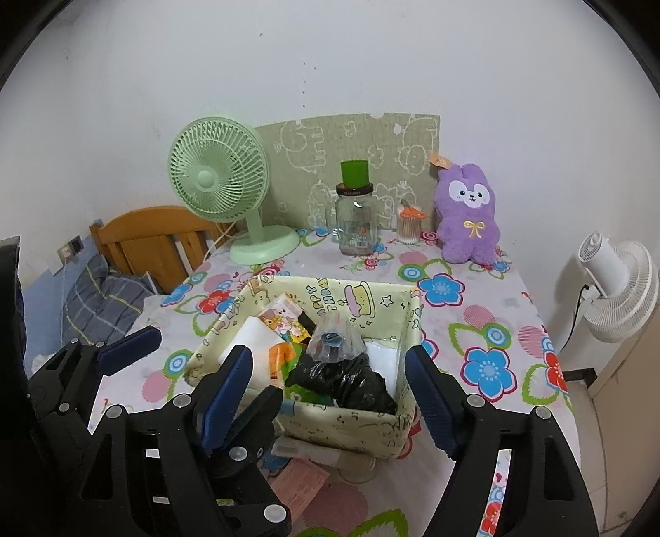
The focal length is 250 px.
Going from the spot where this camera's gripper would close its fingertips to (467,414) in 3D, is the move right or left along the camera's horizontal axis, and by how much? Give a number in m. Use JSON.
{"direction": "right", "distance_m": 0.045}

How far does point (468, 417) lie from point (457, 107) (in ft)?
1.929

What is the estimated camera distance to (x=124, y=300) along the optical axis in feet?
2.467

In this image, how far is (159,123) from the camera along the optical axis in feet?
1.787

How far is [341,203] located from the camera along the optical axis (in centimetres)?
46.5

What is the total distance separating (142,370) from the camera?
12.20 inches

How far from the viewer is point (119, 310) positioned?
28.30 inches

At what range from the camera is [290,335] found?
28.9cm

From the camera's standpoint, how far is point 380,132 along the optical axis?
1.591ft

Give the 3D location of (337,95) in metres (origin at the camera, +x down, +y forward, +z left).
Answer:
(-0.415, 0.452, -0.021)

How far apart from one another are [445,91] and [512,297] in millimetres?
441

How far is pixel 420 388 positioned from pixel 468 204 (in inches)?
17.65

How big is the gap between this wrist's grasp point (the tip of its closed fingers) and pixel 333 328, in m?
0.091

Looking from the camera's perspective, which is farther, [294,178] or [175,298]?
[294,178]

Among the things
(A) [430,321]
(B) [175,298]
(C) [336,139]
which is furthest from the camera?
(C) [336,139]

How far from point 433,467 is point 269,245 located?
1.673ft

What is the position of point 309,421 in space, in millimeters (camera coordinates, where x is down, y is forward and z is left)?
(103, 169, 14)

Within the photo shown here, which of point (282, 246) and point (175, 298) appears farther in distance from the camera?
point (282, 246)

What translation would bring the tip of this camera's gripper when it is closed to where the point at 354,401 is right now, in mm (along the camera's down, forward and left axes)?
(65, 71, -22)

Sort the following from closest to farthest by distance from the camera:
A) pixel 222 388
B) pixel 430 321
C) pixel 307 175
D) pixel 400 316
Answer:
pixel 222 388 → pixel 400 316 → pixel 430 321 → pixel 307 175

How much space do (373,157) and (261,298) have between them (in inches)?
16.44

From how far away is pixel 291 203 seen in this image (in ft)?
2.091

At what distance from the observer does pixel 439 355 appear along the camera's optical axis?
0.294 meters

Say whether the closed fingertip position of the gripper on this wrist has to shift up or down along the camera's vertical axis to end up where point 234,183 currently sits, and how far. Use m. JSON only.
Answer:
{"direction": "up", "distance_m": 0.210}

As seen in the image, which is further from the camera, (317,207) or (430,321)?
(317,207)

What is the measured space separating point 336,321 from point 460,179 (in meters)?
0.423

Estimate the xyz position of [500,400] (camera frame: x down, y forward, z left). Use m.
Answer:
(0.136, 0.221, -0.200)
